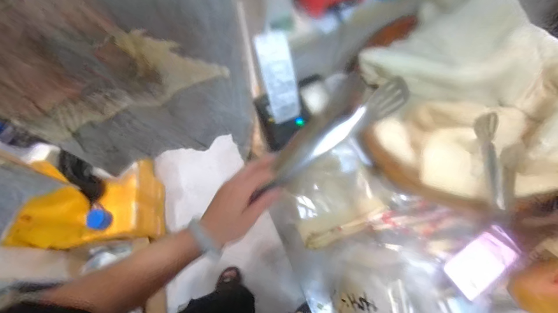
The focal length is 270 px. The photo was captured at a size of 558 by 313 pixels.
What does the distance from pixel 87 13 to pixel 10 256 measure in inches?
39.96

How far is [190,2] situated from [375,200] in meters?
0.516

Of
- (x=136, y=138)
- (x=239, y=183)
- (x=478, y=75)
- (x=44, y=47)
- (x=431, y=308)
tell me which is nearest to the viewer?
(x=239, y=183)

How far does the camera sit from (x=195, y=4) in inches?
16.25

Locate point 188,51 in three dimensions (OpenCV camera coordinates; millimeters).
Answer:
(-161, -187, 473)

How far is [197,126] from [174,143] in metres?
0.084

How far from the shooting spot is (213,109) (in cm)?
61.8

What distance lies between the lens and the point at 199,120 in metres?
0.635

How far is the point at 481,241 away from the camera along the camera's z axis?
1.725ft

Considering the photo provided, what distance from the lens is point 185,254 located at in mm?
323

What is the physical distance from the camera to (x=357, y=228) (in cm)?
57.5

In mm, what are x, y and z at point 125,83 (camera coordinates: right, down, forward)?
(-285, -136, 496)

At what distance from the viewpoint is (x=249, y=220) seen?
0.342 m

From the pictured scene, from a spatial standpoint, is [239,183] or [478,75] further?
[478,75]

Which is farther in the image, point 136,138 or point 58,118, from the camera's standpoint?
point 136,138

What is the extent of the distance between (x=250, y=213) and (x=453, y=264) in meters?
0.442

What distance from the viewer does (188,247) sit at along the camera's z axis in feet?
1.063

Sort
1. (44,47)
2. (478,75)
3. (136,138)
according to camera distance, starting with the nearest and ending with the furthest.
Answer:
1. (44,47)
2. (478,75)
3. (136,138)

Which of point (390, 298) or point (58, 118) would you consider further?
point (58, 118)

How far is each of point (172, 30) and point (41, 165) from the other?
1.002 meters

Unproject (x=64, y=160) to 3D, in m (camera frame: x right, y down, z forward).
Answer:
(-0.861, 0.015, 1.072)

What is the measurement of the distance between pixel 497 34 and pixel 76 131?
2.988 ft

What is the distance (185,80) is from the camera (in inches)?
20.56
